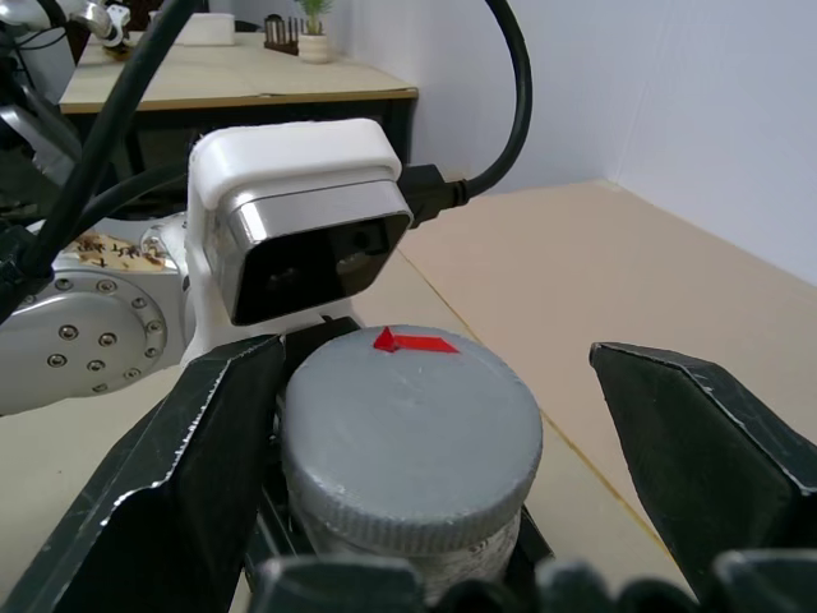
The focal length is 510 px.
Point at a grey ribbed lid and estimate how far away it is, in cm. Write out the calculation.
Pixel: (409, 427)
Endpoints: (284, 440), (541, 440)
Size in the image = 541 - 284 = 257 px
Actual size ~ 4.4 cm
Depth = focal length * actual size / size in the image = 510 * 4.4 / 257 = 8.7 cm
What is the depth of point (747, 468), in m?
0.062
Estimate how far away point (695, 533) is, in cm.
7.2
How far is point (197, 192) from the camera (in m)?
0.104
